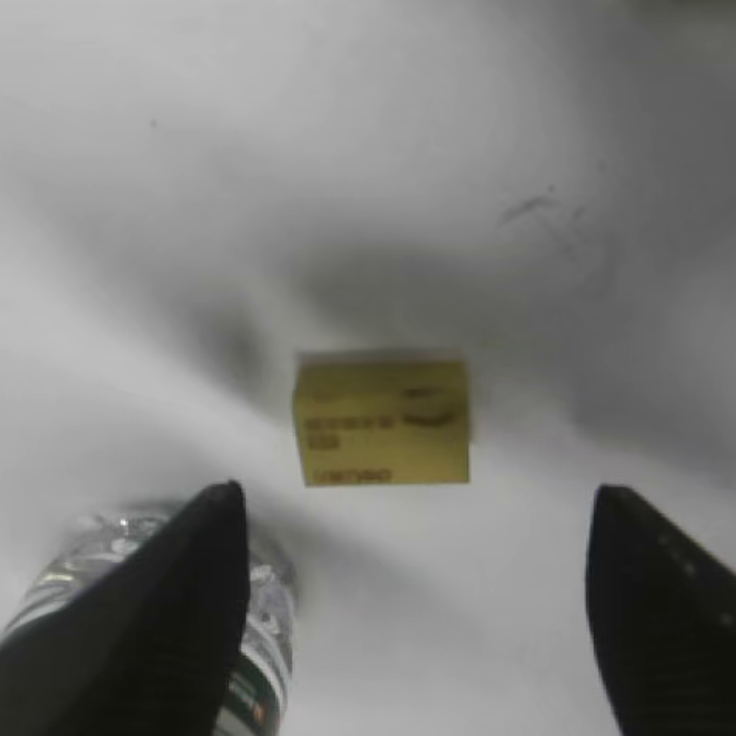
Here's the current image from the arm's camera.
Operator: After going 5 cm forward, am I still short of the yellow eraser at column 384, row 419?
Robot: no
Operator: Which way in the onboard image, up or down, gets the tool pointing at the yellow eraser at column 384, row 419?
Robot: up
